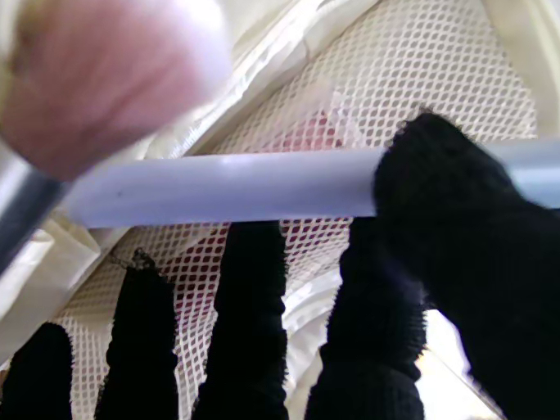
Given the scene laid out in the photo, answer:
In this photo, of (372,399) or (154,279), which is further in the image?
(154,279)

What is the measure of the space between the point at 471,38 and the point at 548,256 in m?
0.11

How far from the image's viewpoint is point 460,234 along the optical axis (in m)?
0.07

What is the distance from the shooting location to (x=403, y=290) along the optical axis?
0.11 metres

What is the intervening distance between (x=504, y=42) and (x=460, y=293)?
0.12 meters

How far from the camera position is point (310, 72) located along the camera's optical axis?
14.7 cm

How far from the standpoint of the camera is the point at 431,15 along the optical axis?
0.15 meters

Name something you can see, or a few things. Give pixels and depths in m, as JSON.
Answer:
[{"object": "makeup brush", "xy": [168, 181], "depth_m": 0.094}]

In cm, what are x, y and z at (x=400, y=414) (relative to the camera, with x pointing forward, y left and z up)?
(9.5, -2.4, -4.2)

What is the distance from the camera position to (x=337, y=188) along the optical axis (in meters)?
0.10

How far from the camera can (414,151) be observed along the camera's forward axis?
0.274ft

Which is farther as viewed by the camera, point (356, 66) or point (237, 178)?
point (356, 66)

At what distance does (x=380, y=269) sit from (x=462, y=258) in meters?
0.04

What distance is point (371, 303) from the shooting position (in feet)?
0.36

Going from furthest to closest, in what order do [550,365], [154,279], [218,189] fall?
[154,279] > [218,189] > [550,365]

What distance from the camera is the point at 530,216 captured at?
0.07m

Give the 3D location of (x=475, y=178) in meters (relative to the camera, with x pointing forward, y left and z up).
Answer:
(0.076, -0.029, 0.005)

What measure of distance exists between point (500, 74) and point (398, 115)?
1.48 inches
